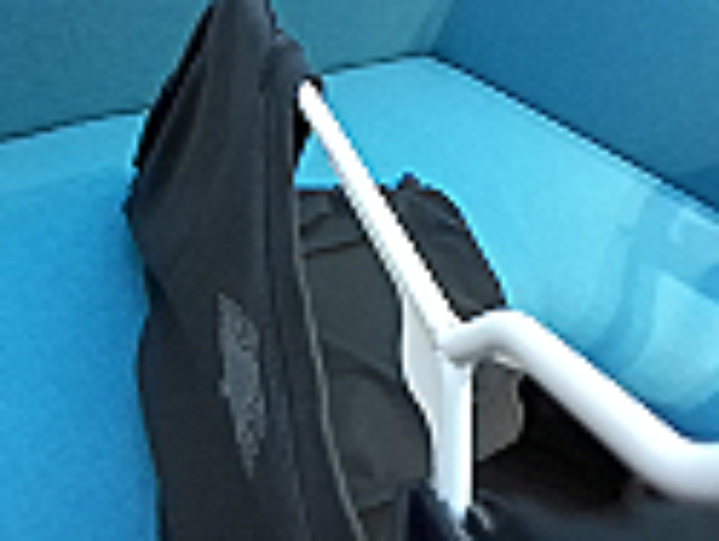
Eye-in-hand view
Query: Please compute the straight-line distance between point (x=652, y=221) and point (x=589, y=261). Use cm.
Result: 22.1
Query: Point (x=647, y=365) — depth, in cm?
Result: 67.8
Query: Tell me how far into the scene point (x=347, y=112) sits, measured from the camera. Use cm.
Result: 73.7
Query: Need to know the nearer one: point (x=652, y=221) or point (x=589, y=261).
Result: point (x=589, y=261)
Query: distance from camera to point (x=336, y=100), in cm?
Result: 74.7
